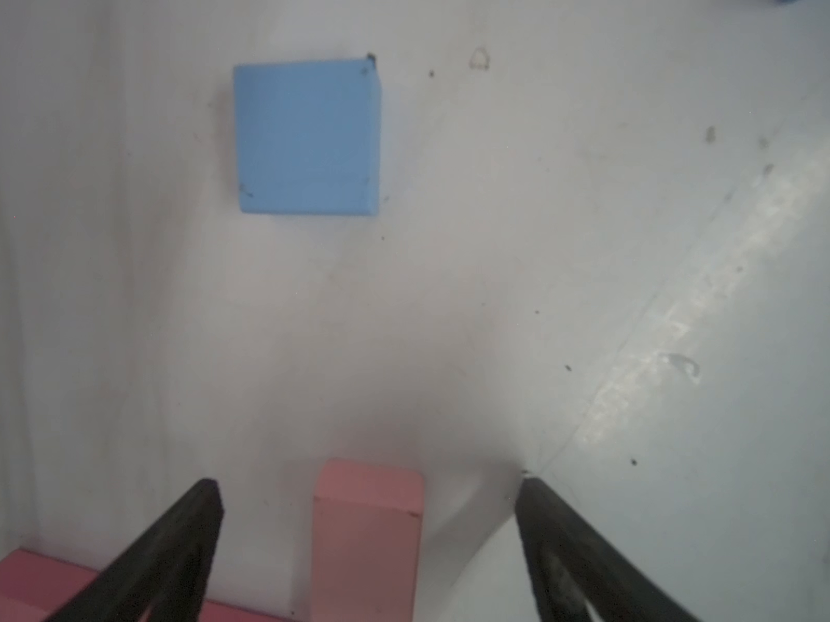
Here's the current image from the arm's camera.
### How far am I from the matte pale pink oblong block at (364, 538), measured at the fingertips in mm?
8 mm

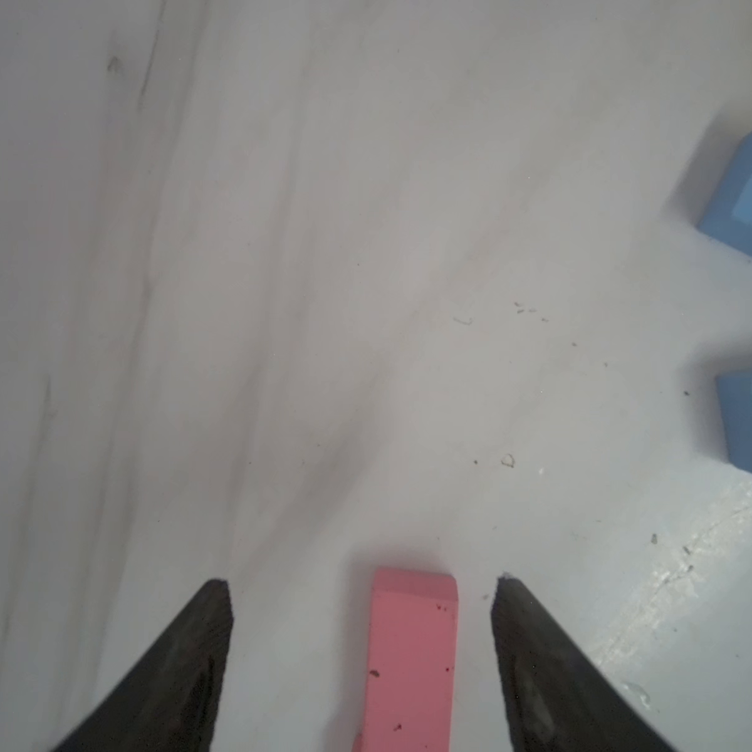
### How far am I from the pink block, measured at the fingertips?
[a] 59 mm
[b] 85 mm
a

